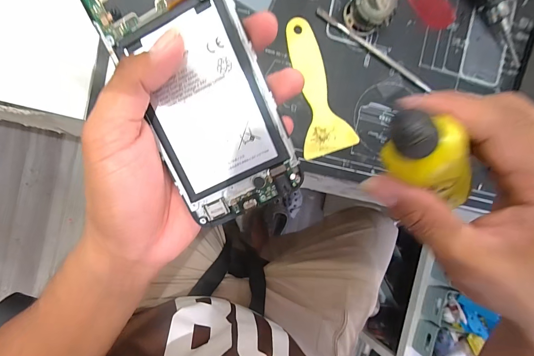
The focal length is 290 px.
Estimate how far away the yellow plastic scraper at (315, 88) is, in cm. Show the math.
Endpoints: (287, 22), (342, 150)
Actual size: about 12.9 cm
Size in pixels = sqrt((342 - 287)^2 + (150 - 22)^2) = 139 px
Distance from the camera = focal length * actual size / size in pixels = 290 * 12.9 / 139 = 26.9 cm
